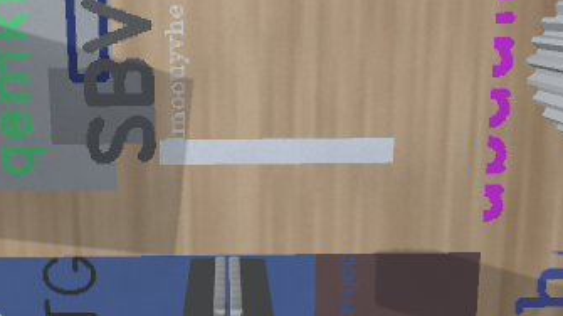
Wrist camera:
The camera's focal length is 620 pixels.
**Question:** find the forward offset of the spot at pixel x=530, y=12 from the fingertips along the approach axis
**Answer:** ~0.040 m

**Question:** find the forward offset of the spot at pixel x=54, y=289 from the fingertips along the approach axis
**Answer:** ~0.039 m

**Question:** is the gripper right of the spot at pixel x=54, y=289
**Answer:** Yes

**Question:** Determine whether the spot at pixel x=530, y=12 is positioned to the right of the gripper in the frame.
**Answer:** Yes

